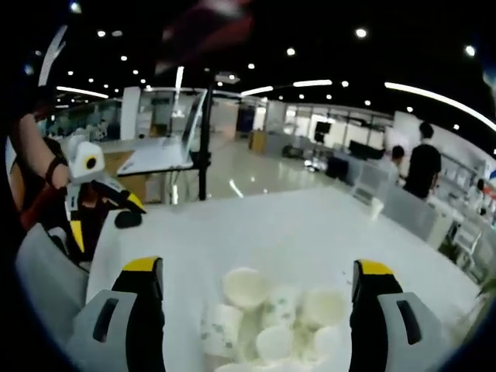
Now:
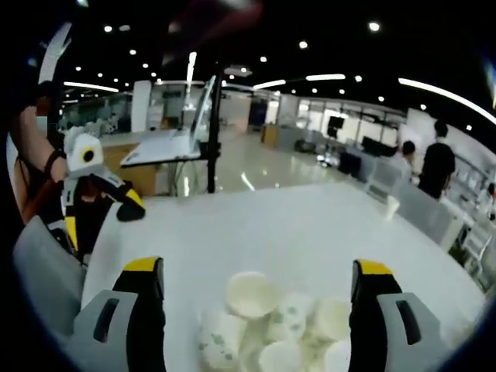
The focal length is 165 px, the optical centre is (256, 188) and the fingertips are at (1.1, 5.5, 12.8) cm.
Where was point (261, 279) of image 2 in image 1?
[254, 274]
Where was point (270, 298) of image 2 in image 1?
[263, 291]
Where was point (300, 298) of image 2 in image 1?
[290, 290]
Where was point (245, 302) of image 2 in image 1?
[240, 294]
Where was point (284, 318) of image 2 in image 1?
[276, 308]
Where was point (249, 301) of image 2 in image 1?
[244, 293]
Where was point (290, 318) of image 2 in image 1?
[280, 307]
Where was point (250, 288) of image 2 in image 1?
[245, 283]
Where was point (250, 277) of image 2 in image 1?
[245, 273]
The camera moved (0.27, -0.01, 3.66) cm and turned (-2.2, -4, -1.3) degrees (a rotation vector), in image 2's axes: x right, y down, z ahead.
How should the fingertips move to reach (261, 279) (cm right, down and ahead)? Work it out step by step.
Match in image 1: (254, 274)
Lens distortion: large, but it has little effect on this depth
Without the rotation = (254, 274) rotated by (2.2, 4, 1.3) degrees = (264, 266)
Disparity in y = 266 − 279 = -13 px
Pixels from centre = 266 − 188 = 78 px
Depth = (focal length × move down − pixels from centre × move ahead) / disparity = (165 × (-0.01) − 78 × 3.66) / (-13) = (-1.65 − 285.48) / (-13) = -287.13 / (-13) = 22.1 cm
Right of the camera ≈ 0.7 cm
Down from the camera ≈ 13.7 cm
From the fingertips = (right, down, depth) − fingertips = (0.7, 13.7, 22.1) − (1.1, 5.5, 12.8) = (-0.4, 8.2, 9.3) cm
Between the fingers? no
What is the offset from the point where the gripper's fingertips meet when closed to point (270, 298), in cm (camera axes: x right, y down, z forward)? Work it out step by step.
Match in image 1: (263, 291)
Lens distortion: too large to triangulate
Depth ≈ 18.4 cm
Right of the camera ≈ 1.9 cm
Down from the camera ≈ 14.7 cm
From the fingertips = (right, down, depth) − fingertips = (1.9, 14.7, 18.4) − (1.1, 5.5, 12.8) = (0.8, 9.2, 5.6) cm
Between the fingers? no
